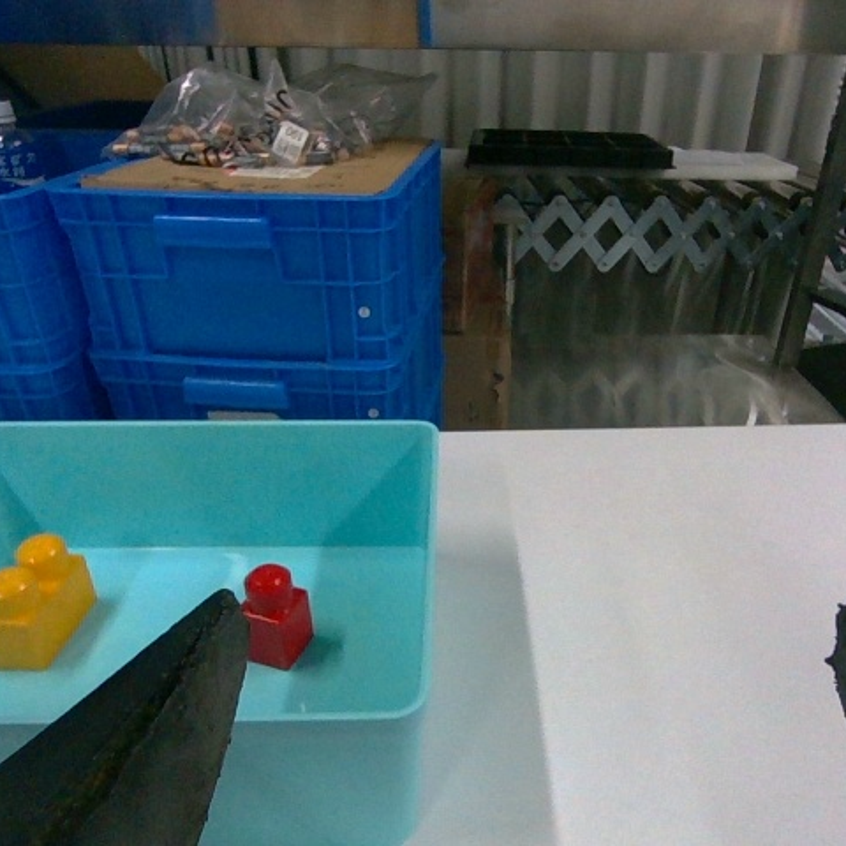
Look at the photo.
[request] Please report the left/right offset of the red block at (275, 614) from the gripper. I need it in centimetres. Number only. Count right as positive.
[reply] -12.0
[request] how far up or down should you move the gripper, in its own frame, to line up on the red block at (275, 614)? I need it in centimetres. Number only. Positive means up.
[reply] -21.0
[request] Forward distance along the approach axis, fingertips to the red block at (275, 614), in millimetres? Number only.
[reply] 213
